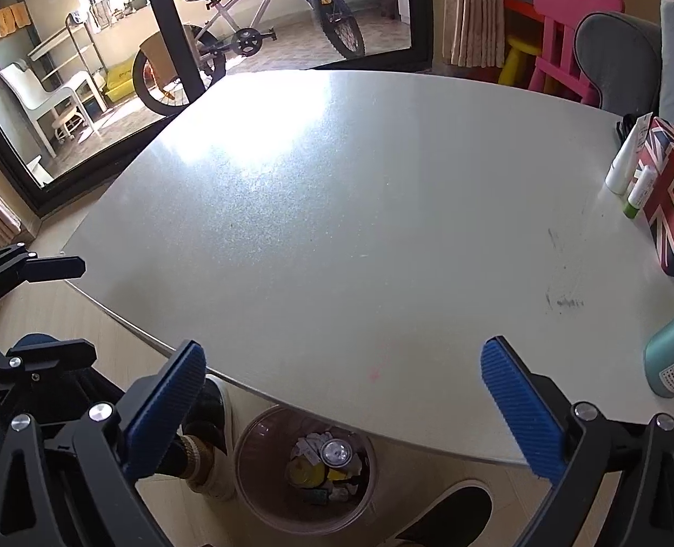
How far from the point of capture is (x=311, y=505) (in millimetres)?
524

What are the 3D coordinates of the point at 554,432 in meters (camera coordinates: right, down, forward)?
(0.054, 0.041, 0.064)

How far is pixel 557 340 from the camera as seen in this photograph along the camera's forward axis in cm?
22.3

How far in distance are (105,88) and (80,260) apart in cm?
296.8

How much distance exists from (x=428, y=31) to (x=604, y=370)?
161.0 cm

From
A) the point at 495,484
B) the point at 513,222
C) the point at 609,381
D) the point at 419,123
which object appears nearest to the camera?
the point at 609,381

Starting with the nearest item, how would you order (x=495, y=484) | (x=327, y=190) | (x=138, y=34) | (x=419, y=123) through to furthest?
(x=327, y=190) → (x=419, y=123) → (x=495, y=484) → (x=138, y=34)

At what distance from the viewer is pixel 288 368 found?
0.25 meters

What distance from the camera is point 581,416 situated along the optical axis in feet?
0.21

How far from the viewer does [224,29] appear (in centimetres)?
123.6

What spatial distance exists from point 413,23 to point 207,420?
1703 millimetres

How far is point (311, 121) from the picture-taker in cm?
44.2

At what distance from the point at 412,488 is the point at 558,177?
59.0cm

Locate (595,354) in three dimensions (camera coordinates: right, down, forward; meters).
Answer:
(0.211, 0.071, 0.207)

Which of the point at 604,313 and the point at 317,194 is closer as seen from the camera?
the point at 604,313

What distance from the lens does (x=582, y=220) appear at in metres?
0.28

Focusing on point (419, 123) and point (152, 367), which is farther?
point (152, 367)

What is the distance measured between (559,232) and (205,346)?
1.154ft

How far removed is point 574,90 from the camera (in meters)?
0.77

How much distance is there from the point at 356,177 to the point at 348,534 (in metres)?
0.64

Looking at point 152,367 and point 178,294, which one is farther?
point 152,367

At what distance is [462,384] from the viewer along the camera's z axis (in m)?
0.22

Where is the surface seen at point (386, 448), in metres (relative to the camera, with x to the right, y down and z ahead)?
(0.096, 0.353, 0.595)
